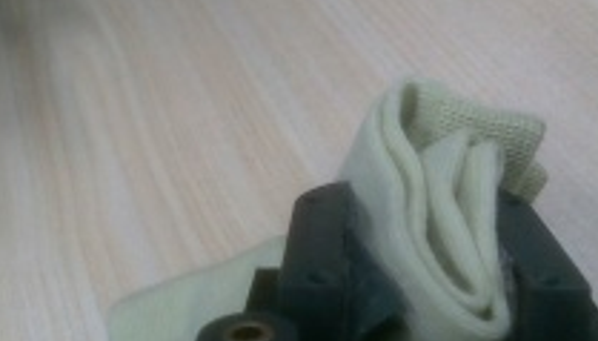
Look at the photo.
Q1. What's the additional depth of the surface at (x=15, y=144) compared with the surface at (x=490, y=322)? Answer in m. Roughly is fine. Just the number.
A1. 0.13

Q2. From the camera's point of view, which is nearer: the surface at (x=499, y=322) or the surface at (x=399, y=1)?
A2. surface at (x=499, y=322)

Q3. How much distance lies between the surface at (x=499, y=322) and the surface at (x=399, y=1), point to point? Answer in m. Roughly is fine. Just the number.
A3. 0.12

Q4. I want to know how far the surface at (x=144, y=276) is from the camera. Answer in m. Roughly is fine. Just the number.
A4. 0.16

